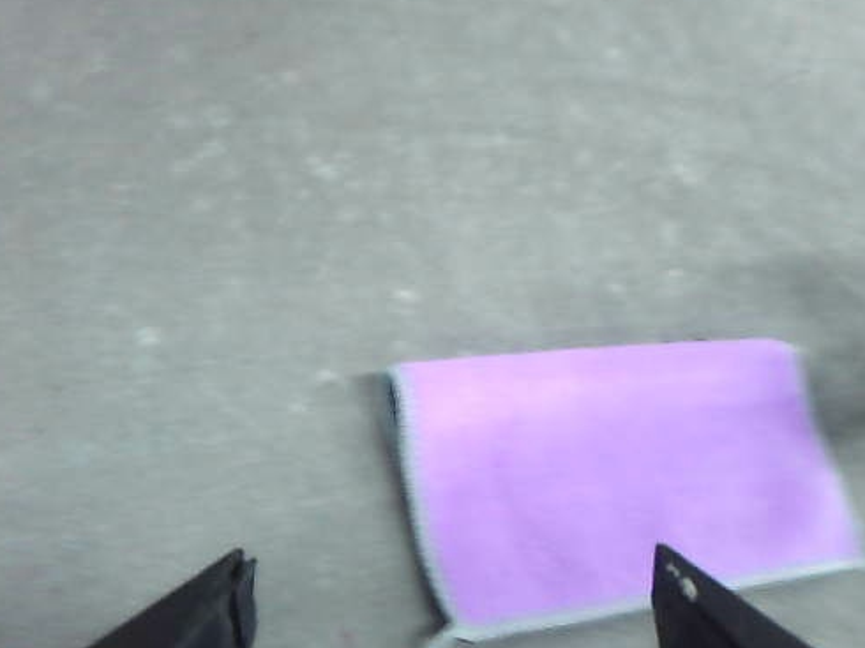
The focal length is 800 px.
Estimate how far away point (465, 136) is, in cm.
49.0
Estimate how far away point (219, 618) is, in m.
0.104
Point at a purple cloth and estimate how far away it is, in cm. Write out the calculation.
Pixel: (553, 463)
Opposite edges: (600, 348), (648, 594)
Apparent span = sqrt((648 - 600)^2 + (594 - 348)^2) = 251 px
True span: about 12.5 cm
Distance = focal length * true span / apparent span = 800 * 12.5 / 251 = 39.8 cm
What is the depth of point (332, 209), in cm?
42.3
